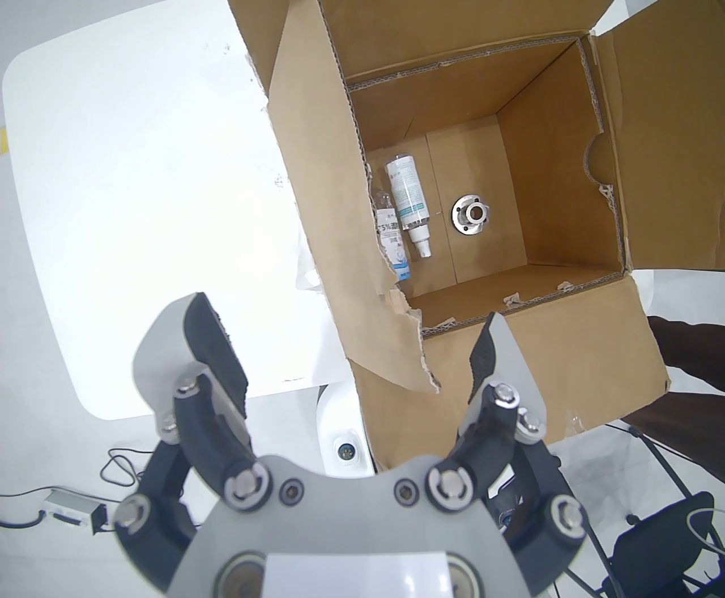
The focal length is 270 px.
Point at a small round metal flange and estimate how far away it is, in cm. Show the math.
Position in the image: (471, 212)
Edges: (470, 195), (470, 235)
Apparent size = 235 - 195 = 40 px
Real size ≈ 5.8 cm
Distance = focal length × real size / apparent size = 270 × 5.8 / 40 = 39.1 cm
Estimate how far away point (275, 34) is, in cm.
17.3
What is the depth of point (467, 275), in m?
0.408
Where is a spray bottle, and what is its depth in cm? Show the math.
Position in the image: (408, 199)
Edges: (397, 155), (425, 257)
Apparent size = √((425 - 397)² + (257 - 155)²) = 106 px
Real size ≈ 14.3 cm
Distance = focal length × real size / apparent size = 270 × 14.3 / 106 = 36.4 cm
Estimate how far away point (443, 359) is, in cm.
25.2
